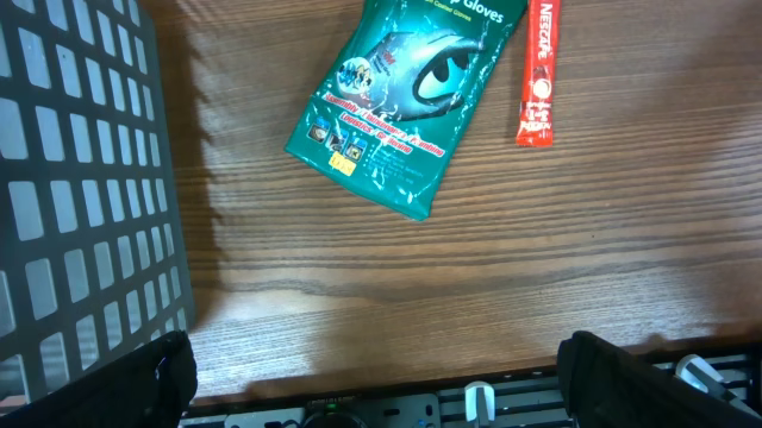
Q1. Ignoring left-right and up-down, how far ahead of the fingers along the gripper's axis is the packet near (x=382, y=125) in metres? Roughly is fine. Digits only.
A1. 0.26

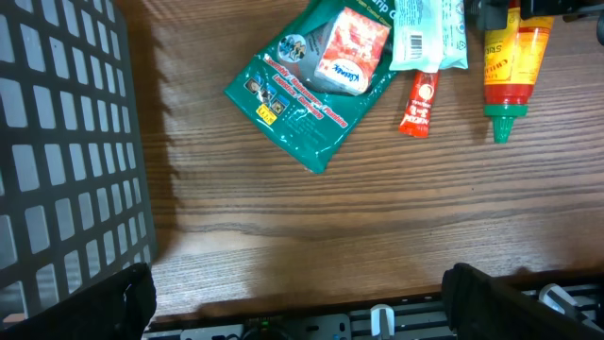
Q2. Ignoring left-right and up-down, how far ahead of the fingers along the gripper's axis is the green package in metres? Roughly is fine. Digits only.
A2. 0.26

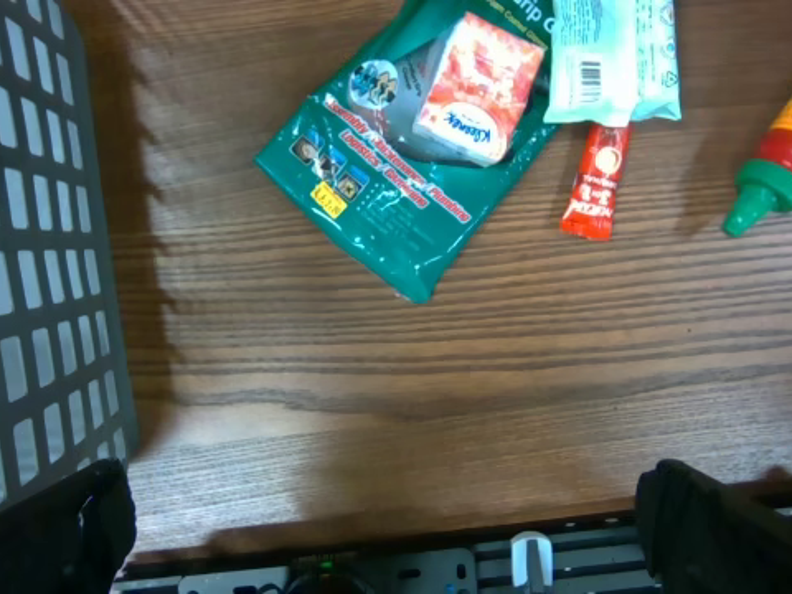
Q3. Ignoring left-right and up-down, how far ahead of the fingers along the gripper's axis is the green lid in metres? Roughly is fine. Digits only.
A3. 0.24

